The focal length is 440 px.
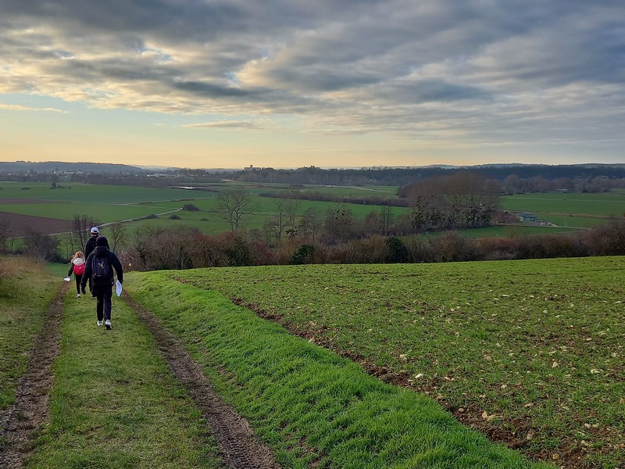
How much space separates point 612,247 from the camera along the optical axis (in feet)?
171

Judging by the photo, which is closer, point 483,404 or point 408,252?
point 483,404

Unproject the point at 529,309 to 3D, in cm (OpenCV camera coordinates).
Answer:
(749, 261, 1515)

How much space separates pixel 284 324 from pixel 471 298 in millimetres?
7981

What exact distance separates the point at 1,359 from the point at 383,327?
9563 mm

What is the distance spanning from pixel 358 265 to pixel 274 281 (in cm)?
1078

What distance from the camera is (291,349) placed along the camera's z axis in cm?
1015

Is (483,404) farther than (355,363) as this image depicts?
No

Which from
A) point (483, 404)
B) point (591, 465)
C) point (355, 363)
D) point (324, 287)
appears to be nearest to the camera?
point (591, 465)

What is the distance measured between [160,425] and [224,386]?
2.00 m

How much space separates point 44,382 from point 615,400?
35.9 feet

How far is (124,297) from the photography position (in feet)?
66.4

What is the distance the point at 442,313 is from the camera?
47.3 ft

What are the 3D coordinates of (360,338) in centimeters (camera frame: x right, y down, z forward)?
(127, 274, 1159)

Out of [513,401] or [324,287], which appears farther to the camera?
[324,287]

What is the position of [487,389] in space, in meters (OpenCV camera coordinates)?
(3.24, 2.88, 8.13)

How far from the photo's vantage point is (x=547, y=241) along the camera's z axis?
180 feet

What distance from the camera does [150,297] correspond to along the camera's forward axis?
19.8 metres

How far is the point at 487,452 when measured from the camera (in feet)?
19.4

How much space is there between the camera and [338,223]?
7644 cm

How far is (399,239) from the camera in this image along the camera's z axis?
52.1 meters

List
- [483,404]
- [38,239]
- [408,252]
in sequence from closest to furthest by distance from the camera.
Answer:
[483,404]
[408,252]
[38,239]

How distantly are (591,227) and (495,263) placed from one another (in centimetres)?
4988
